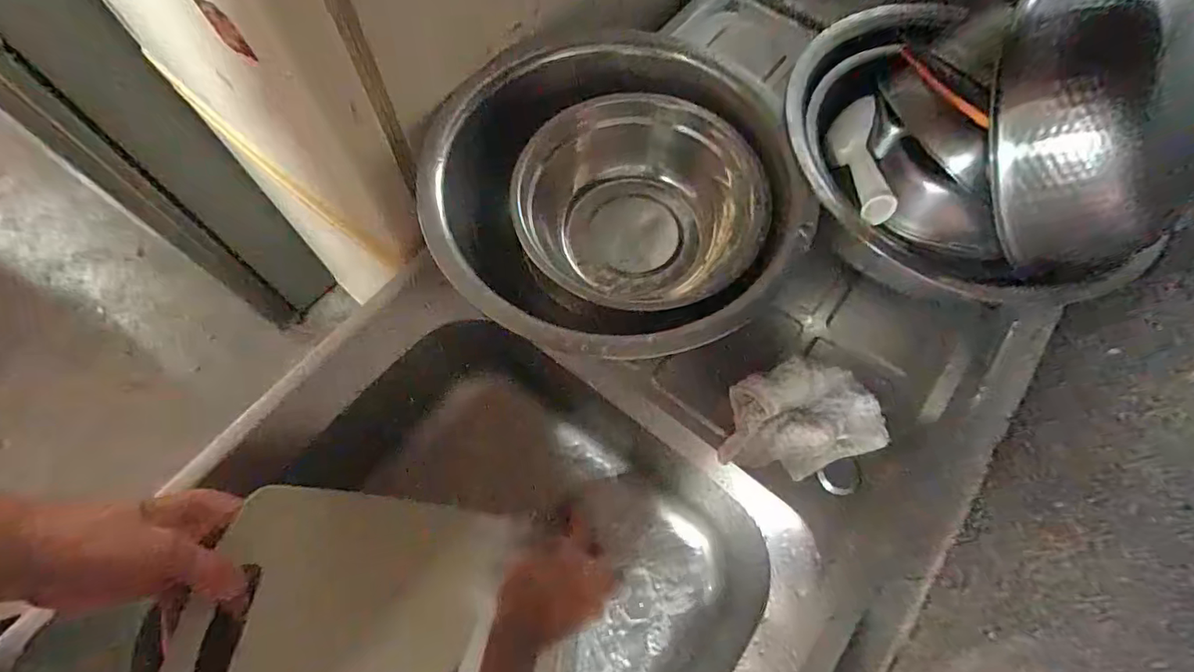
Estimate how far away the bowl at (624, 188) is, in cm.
52.9
